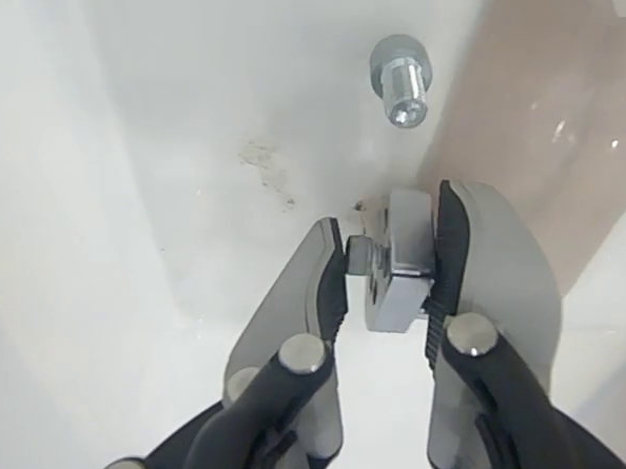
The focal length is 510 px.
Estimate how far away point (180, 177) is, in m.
0.12
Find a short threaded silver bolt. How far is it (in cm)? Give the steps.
Pixel: (400, 94)
Opposite edges: (398, 34), (404, 128)
Size in pixels = sqrt((404 - 398)^2 + (128 - 34)^2) = 94 px
Actual size: about 2.0 cm
Depth = focal length * actual size / size in pixels = 510 * 2.0 / 94 = 10.9 cm
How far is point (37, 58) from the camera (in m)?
0.10
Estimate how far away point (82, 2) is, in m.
0.09
